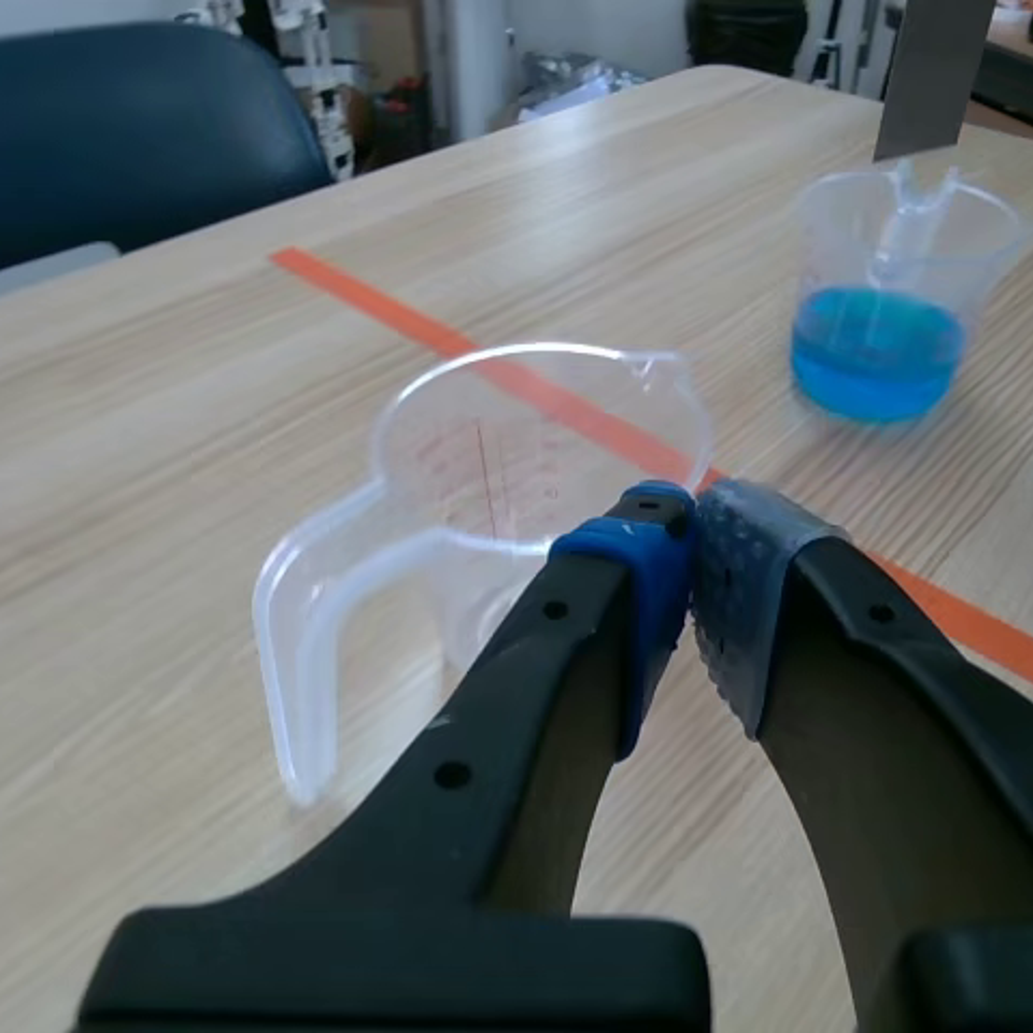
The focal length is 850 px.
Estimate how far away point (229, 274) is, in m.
0.479
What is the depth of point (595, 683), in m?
0.086
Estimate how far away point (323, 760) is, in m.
0.240
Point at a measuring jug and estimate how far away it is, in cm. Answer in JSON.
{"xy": [511, 442], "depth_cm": 27.1}
